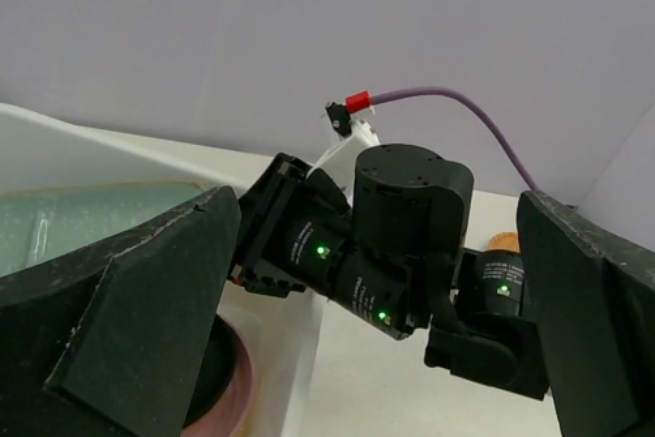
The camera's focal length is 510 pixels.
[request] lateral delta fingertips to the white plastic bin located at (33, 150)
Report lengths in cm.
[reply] Left by 32.3 cm
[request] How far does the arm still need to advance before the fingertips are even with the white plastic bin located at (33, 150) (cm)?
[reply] 20.2 cm
